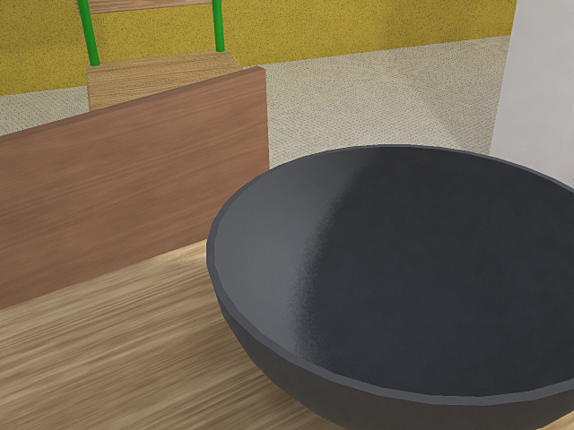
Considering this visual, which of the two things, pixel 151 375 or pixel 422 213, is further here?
pixel 422 213

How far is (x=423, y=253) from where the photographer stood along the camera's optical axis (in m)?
0.293

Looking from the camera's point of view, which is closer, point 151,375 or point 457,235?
point 151,375

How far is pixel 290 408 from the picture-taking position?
9.15 inches

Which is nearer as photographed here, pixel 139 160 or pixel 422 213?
pixel 422 213

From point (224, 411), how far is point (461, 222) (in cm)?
14.4

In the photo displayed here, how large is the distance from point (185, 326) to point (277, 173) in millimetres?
83

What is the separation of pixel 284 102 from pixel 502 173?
2.481m

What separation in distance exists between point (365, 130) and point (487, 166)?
2.187m

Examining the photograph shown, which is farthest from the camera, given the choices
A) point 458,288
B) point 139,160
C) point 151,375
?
point 139,160

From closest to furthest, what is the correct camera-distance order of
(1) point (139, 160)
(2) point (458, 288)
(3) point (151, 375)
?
(3) point (151, 375) → (2) point (458, 288) → (1) point (139, 160)

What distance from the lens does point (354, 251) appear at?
0.964 ft

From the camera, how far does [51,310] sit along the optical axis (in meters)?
0.285

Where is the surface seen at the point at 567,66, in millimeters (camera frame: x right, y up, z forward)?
(810, 429, 1709)

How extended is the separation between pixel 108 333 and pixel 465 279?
0.169 meters

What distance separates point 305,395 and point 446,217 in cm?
14.4

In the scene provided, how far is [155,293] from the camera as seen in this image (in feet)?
0.964

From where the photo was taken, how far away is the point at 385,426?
0.565 feet

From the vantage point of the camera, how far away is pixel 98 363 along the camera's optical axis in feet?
0.837

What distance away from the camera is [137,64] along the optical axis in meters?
1.749

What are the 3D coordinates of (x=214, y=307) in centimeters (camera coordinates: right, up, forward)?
(-3.5, -4.5, 28.4)

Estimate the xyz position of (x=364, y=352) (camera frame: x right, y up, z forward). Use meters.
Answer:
(0.033, -0.059, 0.252)

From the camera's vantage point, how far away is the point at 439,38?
3.413m
